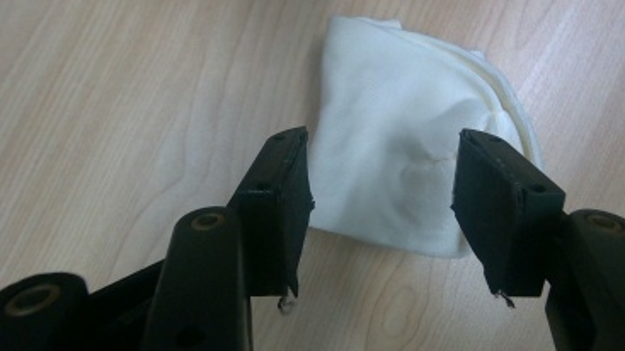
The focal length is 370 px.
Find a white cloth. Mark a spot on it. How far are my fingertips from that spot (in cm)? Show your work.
Where the fingertips would meet: at (380, 171), depth ≈ 11.4 cm
White cloth: at (412, 89), depth ≈ 14.0 cm
Forward = object depth - fingertip depth = 14.0 - 11.4 = 2.6 cm
Right of the fingertips ≈ 1.4 cm
Down from the fingertips ≈ -2.9 cm
Straight-line distance = sqrt(forward^2 + right^2 + down^2) = sqrt(2.6^2 + 1.4^2 + (-2.9)^2) = 4.1 cm
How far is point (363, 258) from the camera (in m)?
0.173
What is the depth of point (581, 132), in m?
0.168
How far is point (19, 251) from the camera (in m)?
0.182
